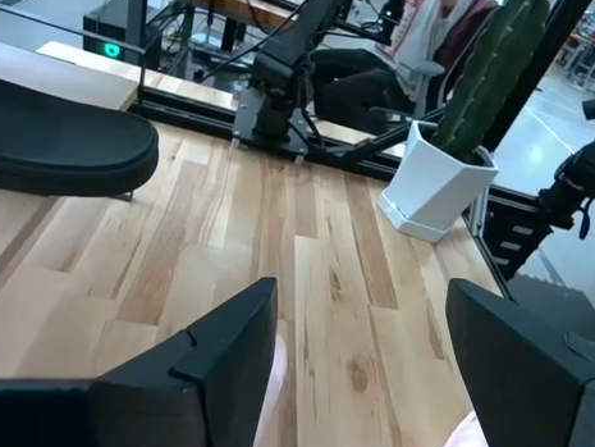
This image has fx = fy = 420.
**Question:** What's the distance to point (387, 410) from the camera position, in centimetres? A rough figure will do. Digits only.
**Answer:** 39

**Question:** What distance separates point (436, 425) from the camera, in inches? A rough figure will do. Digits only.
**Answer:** 15

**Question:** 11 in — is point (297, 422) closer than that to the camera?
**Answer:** no

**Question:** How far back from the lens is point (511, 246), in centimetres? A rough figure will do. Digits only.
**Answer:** 84

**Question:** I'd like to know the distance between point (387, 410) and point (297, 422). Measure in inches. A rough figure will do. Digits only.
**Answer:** 4

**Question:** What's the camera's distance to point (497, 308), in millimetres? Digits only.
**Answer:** 83

